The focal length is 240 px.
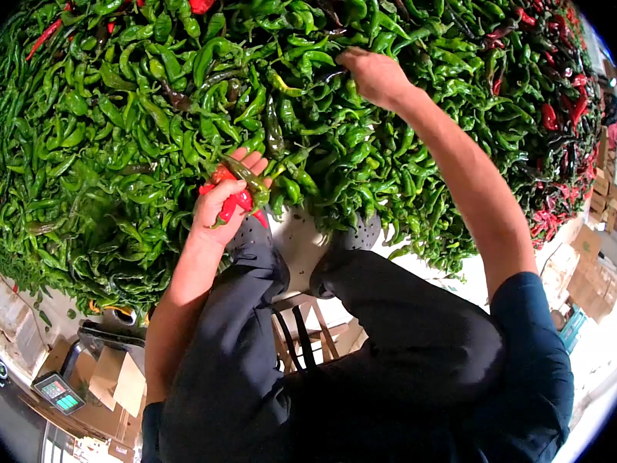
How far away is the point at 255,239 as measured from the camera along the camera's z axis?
19.00 inches

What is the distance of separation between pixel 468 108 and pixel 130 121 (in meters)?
0.68

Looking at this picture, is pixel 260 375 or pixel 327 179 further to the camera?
pixel 327 179

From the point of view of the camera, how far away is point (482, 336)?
0.16m

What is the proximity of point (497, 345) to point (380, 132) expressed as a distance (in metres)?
0.46

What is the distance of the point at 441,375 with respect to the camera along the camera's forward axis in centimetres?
17.6

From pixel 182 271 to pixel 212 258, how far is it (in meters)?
0.05

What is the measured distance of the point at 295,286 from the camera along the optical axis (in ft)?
2.09

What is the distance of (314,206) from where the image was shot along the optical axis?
497mm

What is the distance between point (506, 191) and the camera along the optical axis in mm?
216

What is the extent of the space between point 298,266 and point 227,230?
0.937 feet

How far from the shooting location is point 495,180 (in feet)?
0.73

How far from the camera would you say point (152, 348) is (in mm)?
242

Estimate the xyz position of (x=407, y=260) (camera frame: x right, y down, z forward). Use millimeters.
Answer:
(300, 88, 669)

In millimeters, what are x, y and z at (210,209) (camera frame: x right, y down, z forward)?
(-138, -32, 316)

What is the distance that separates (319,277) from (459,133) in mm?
442

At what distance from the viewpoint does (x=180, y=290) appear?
302mm

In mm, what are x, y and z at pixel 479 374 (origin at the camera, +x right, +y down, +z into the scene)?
(162, 132, 147)

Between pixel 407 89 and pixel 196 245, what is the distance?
14.77 inches
